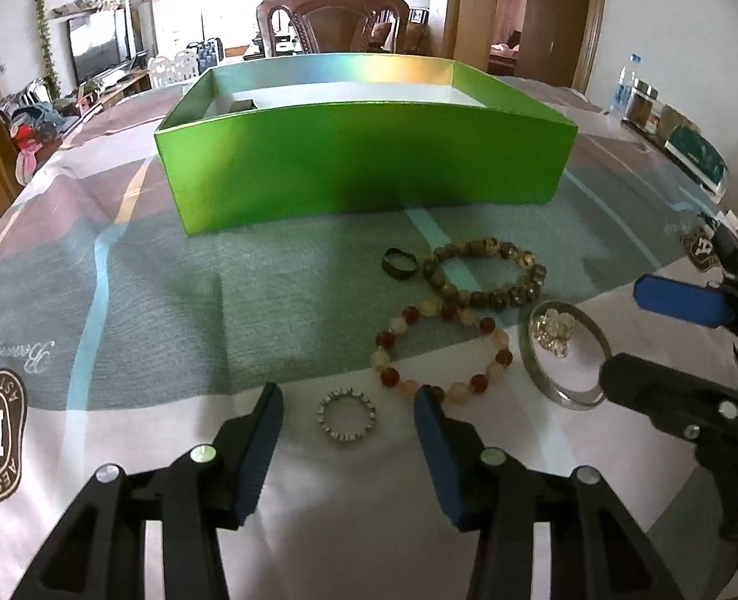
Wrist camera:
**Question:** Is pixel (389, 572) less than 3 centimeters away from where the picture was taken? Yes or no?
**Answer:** no

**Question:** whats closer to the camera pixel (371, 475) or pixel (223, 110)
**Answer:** pixel (371, 475)

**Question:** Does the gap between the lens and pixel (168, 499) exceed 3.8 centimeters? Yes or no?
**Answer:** yes

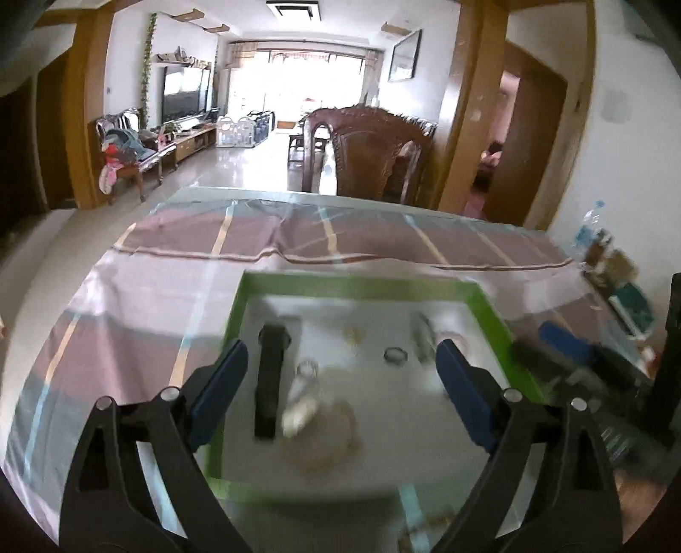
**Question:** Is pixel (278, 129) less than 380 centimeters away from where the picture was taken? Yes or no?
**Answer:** no

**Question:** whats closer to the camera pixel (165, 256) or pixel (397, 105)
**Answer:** pixel (165, 256)

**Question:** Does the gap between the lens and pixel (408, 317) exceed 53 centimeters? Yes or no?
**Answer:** no

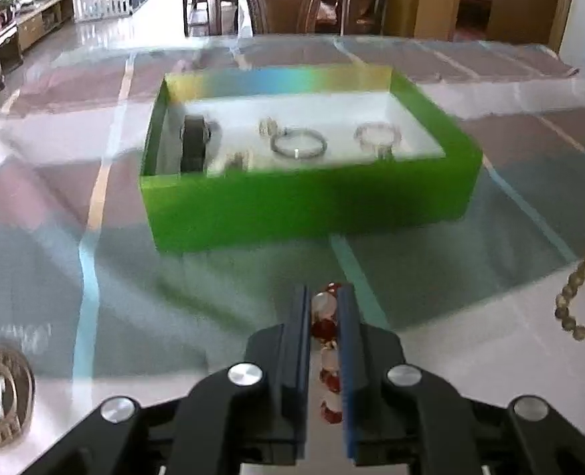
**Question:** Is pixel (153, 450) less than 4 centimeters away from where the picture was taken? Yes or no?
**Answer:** no

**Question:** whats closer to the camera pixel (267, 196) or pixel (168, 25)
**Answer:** pixel (267, 196)

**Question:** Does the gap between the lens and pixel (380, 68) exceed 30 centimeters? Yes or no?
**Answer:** yes

